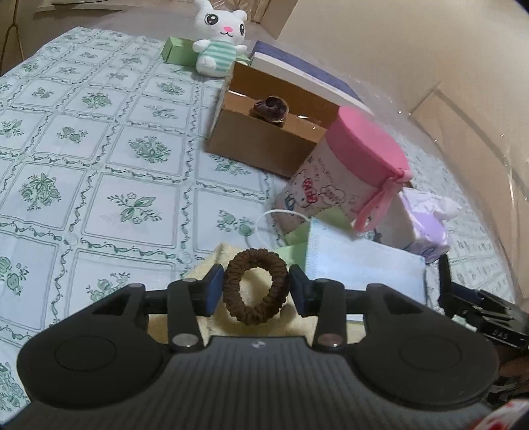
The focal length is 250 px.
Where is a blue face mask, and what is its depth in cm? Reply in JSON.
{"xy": [357, 268], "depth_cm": 21.8}
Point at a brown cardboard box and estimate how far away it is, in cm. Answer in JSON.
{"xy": [264, 146], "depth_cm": 28.7}
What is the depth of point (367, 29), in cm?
108.1
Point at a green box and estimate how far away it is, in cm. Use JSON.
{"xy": [177, 50], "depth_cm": 41.2}
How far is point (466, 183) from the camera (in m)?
1.130
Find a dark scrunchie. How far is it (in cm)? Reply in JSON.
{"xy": [271, 109], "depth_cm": 37.8}
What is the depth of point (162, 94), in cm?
33.8
